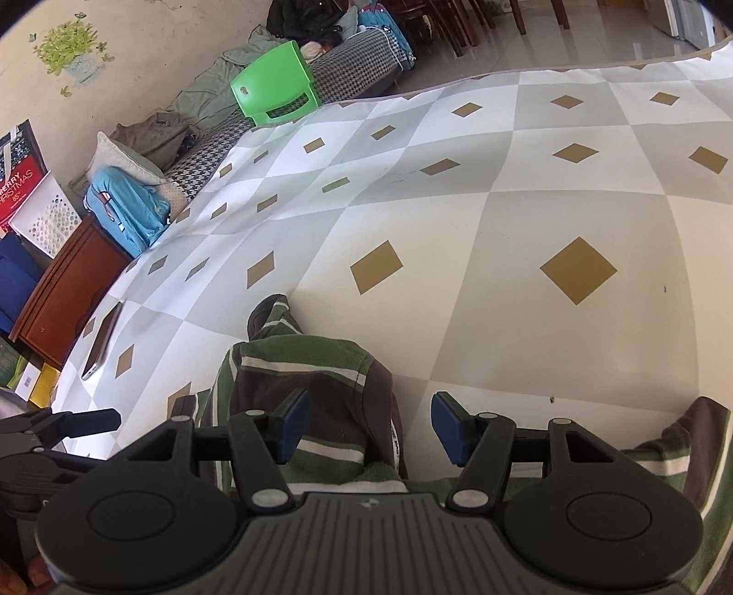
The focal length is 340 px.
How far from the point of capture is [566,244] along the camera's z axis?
0.705 ft

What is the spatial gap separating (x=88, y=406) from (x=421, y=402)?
55.0 cm

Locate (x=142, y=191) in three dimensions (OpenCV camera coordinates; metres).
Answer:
(-0.596, -0.333, 0.709)

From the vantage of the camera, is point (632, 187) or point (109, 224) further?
point (109, 224)

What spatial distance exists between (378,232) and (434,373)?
169 millimetres

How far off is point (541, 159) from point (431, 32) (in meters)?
2.985

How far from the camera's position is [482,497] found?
5.6cm

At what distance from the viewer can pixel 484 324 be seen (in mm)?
215

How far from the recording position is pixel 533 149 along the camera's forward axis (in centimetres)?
33.2

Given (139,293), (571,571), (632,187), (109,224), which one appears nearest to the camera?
(571,571)

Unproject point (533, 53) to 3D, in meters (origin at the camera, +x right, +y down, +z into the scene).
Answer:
(0.913, -1.470, 1.296)

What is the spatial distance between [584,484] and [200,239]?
2.244 ft

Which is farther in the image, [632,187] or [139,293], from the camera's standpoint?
[139,293]

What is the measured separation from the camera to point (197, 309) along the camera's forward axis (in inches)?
16.13

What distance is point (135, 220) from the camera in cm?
70.7

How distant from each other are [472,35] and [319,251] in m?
2.410

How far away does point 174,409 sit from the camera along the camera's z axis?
31.8cm

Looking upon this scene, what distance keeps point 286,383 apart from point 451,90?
0.650 meters

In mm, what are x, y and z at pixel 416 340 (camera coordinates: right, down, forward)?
(33, 16, 235)

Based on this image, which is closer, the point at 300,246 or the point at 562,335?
the point at 562,335

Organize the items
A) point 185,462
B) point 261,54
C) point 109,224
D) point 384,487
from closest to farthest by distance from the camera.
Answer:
point 185,462 → point 384,487 → point 109,224 → point 261,54

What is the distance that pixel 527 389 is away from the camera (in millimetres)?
174

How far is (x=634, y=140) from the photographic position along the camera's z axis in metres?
0.262
